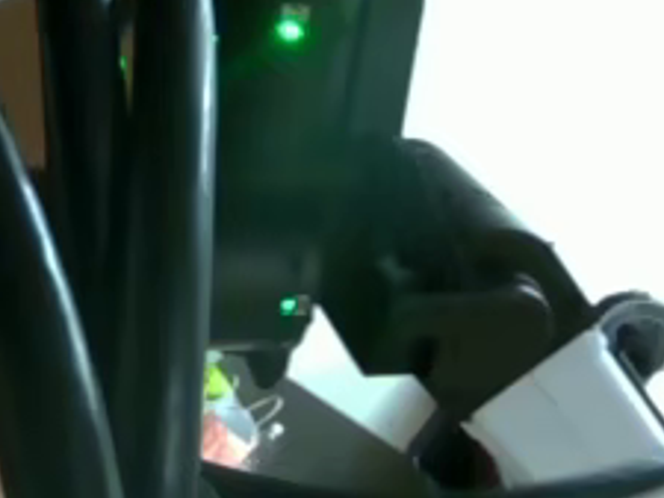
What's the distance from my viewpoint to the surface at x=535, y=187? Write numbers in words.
Eight feet.
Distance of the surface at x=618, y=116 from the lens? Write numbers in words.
Eight feet.
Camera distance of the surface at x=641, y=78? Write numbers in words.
Eight feet.
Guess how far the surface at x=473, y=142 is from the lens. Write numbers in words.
Eight feet.
